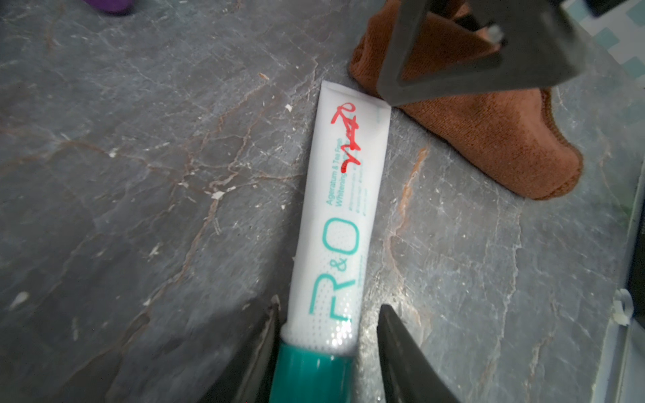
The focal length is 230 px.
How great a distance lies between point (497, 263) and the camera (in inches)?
5.59

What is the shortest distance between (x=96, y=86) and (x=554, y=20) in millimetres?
181

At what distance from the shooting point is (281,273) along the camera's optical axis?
10.5 centimetres

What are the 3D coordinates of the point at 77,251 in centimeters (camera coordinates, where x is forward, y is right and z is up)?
(8.7, -9.6, -2.0)

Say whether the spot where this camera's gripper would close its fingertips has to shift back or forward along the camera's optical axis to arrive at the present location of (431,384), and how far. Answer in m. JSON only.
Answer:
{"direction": "back", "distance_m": 0.036}

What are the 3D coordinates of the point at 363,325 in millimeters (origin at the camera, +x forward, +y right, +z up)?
(108, 19, -58)

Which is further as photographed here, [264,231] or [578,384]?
[578,384]

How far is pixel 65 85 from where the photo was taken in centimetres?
10.6

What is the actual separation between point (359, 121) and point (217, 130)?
0.255ft

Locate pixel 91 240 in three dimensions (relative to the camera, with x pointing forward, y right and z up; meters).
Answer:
(0.090, -0.093, -0.016)

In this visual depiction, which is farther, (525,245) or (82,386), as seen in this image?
(525,245)

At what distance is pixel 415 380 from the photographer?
6.0 centimetres

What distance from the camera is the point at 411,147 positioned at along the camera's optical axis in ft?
0.506

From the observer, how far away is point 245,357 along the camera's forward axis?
0.068m

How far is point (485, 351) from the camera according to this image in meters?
0.121

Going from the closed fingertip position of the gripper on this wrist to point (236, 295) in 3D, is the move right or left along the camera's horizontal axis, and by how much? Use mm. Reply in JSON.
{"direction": "left", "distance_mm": 38}

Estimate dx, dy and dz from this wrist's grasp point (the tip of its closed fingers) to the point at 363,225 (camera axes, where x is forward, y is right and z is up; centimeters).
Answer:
(0.7, 1.8, 3.8)

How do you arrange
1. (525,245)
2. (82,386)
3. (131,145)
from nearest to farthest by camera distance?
(82,386) → (131,145) → (525,245)

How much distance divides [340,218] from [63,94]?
0.139 m

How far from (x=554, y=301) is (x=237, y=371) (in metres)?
0.192

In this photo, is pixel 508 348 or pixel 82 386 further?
pixel 508 348

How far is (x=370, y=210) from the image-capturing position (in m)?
0.108

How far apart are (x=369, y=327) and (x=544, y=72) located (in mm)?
113

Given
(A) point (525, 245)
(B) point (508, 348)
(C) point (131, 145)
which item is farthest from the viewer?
(A) point (525, 245)

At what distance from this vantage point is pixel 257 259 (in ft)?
0.342

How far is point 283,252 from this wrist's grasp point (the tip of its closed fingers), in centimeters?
3.5

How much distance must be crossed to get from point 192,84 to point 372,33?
0.347 feet
